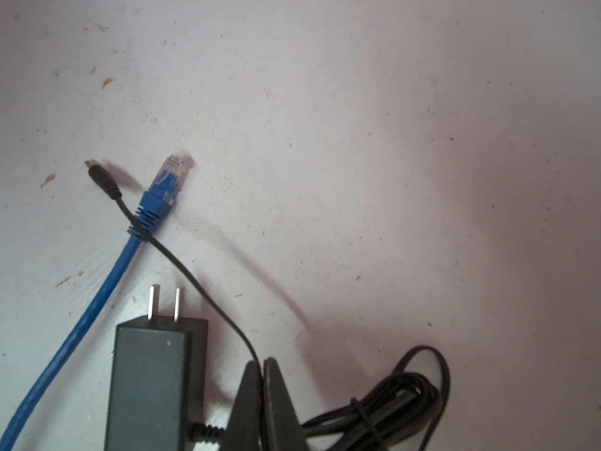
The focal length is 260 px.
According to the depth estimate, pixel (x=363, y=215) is 14 cm from the camera.
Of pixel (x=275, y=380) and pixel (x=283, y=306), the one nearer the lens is pixel (x=275, y=380).
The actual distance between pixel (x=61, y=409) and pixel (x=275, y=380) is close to 13 cm.
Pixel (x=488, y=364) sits 13 cm from the camera.
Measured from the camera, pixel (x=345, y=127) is 14 cm away.
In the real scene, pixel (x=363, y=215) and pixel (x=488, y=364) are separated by 8 cm, point to point.
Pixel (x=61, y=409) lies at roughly 12 cm from the camera.
